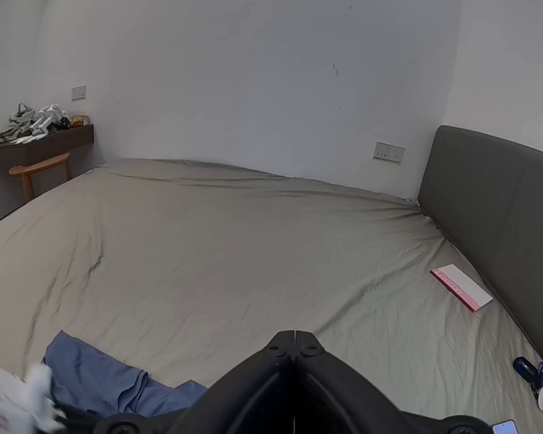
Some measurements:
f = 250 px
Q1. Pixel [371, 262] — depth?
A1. Close to 28.5 inches.

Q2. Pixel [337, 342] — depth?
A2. Close to 17.6 inches.

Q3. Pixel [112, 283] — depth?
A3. Close to 20.5 inches.

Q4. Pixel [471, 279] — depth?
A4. Close to 25.9 inches.

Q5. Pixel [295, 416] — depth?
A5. Close to 3.2 inches.

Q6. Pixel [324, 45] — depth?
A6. Close to 43.4 inches.

